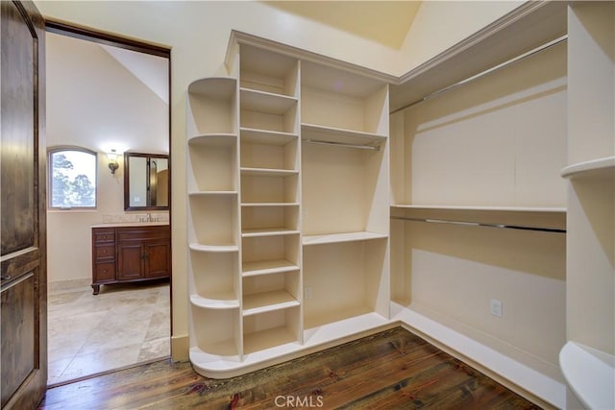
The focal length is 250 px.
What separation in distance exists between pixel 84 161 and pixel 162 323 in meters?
2.87

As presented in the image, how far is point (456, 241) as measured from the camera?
228cm

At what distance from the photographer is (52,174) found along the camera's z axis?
3.62m

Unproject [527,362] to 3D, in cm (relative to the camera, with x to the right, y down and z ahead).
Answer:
(155, 111, 176)

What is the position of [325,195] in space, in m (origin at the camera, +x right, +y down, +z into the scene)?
(0.17, -0.09, 2.44)

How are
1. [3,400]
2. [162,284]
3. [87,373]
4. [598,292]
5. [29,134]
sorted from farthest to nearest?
[162,284] → [87,373] → [29,134] → [3,400] → [598,292]

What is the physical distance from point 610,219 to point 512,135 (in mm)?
1219

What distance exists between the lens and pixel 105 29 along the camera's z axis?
1777 millimetres

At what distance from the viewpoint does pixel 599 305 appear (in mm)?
895

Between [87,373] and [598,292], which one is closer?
[598,292]

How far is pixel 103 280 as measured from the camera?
343cm

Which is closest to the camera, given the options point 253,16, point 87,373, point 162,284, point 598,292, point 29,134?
point 598,292

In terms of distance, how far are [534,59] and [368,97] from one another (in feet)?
4.16

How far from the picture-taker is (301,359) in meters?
1.95

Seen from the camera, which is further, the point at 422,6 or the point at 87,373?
the point at 422,6

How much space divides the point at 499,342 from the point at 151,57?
4434 mm

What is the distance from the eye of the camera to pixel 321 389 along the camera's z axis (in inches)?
65.3

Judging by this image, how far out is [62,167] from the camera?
367cm

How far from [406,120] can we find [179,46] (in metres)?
2.28

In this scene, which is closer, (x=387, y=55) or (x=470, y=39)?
(x=470, y=39)

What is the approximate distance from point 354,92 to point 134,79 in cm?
336

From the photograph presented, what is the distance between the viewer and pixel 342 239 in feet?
7.10

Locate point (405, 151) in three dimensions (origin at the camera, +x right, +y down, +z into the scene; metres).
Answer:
(1.09, -0.60, 2.78)
